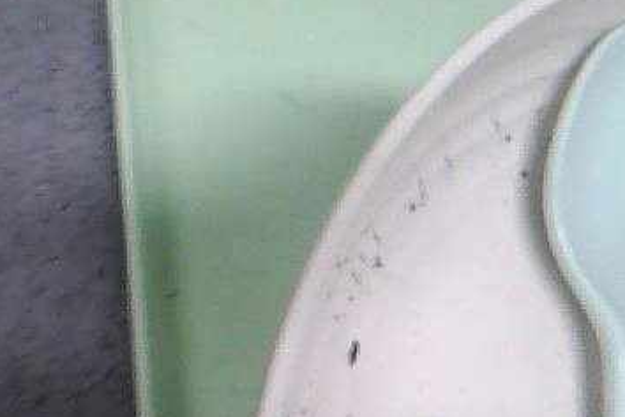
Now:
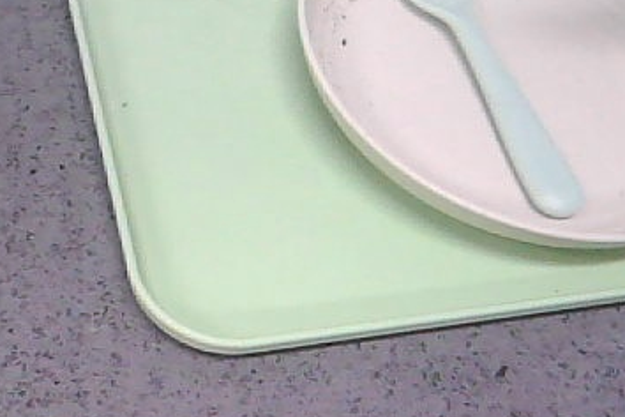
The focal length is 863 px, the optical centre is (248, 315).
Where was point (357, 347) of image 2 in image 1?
out of view
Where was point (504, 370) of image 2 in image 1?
out of view
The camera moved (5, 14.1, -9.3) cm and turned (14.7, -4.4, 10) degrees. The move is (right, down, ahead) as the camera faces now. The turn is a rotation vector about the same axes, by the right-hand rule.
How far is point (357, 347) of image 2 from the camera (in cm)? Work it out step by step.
Same point in image 1: out of view, so can't triangulate
Estimated depth ≈ 30.3 cm
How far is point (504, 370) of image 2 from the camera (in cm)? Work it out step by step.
Same point in image 1: out of view, so can't triangulate
Estimated depth ≈ 30.9 cm
